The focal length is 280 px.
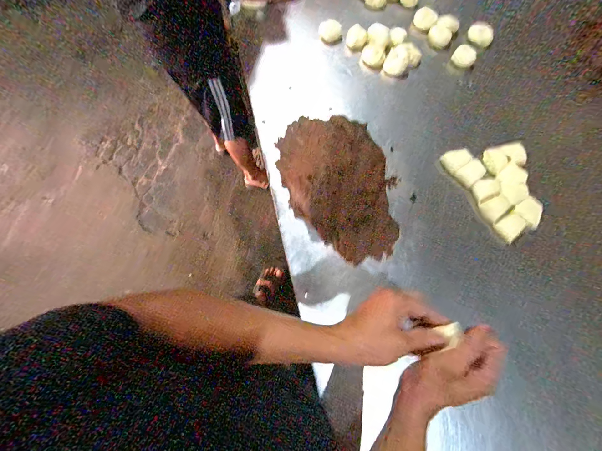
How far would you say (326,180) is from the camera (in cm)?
55.7

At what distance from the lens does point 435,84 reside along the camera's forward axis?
0.717 metres

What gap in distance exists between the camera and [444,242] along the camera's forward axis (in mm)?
576

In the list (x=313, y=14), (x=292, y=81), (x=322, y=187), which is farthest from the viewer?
(x=313, y=14)

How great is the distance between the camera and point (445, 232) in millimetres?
585

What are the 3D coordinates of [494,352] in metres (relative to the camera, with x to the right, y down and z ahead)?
(0.208, 0.137, 0.304)

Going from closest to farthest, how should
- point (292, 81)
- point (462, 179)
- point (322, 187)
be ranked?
point (322, 187) < point (462, 179) < point (292, 81)

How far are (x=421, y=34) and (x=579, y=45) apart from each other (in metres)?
0.336

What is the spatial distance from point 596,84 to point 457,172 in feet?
1.036

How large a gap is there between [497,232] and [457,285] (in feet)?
0.563

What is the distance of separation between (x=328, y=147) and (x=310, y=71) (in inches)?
10.92

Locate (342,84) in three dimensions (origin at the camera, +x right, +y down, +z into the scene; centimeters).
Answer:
(10.2, -35.0, 70.0)

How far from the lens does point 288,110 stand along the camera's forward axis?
2.198 feet

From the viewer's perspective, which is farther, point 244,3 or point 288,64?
point 244,3

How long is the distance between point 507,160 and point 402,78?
0.313 m

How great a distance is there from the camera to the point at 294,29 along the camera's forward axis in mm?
742

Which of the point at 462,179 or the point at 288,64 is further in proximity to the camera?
the point at 288,64

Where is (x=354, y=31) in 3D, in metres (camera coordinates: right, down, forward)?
(0.136, -0.498, 0.723)

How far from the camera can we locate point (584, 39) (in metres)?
0.600

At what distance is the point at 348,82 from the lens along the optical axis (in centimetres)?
70.2

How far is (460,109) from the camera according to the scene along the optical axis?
2.284ft

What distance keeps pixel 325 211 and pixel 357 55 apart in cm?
44.3

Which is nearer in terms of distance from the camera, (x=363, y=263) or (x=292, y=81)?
(x=363, y=263)
